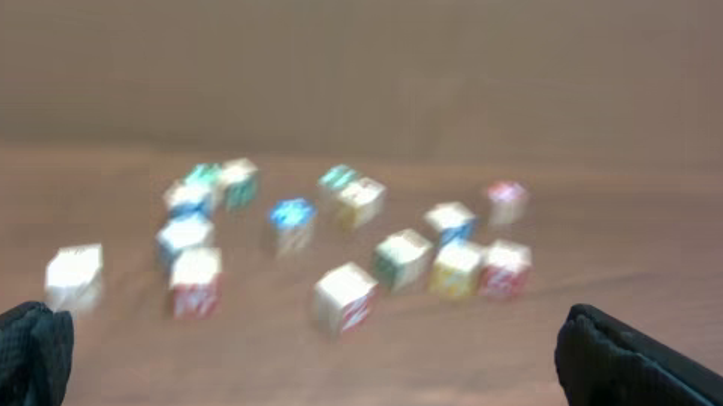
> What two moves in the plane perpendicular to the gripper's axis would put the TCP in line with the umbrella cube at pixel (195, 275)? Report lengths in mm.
Left: 74 millimetres / down: 163 millimetres.
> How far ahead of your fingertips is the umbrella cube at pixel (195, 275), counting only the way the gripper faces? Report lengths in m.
0.214 metres.
